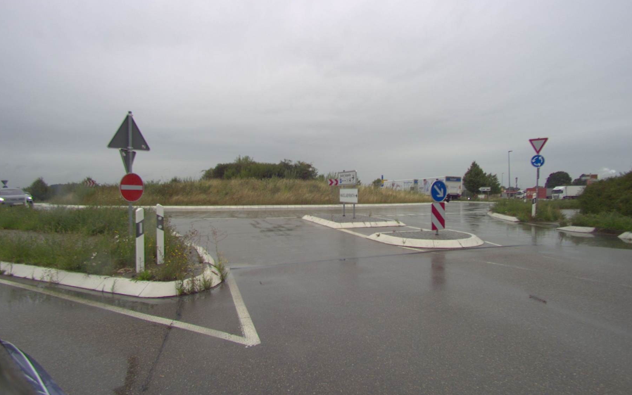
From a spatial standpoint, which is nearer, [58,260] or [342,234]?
[58,260]

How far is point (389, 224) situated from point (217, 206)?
1456cm

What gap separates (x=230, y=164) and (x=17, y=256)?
3827cm

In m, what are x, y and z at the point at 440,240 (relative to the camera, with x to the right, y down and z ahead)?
(3.17, 1.07, 9.03)

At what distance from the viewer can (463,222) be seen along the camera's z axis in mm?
9433

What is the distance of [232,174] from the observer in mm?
41904

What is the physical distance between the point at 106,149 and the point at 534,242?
57.1 ft

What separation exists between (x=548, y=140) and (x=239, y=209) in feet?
58.6

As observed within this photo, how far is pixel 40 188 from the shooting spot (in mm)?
74371

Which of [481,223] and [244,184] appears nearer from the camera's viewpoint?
[481,223]

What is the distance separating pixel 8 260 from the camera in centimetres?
722

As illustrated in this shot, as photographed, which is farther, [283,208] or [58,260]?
[283,208]

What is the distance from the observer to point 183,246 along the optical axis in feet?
23.1

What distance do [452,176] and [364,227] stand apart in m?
39.4

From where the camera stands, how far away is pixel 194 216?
26192 millimetres

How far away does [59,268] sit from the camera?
6.40m

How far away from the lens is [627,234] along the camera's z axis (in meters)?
10.7

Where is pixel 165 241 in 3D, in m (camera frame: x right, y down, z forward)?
(-2.68, 0.77, 6.20)

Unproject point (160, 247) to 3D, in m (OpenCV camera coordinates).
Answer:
(-2.85, 0.88, 6.40)

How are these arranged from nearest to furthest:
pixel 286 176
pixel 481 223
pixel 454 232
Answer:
pixel 481 223
pixel 454 232
pixel 286 176

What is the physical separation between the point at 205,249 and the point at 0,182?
60161 millimetres

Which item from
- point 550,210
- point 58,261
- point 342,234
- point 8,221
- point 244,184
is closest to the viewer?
point 58,261

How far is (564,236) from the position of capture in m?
13.2
